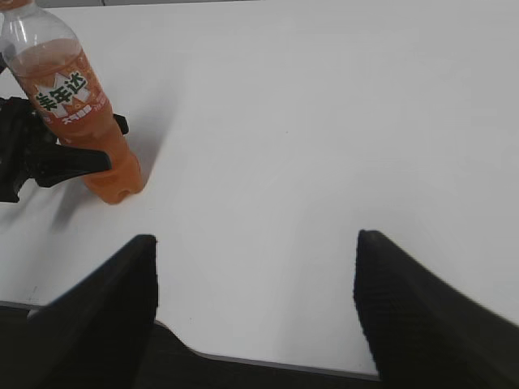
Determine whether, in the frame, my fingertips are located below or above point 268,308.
above
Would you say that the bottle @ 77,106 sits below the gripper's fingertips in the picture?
no
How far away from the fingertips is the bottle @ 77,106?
28.7 cm
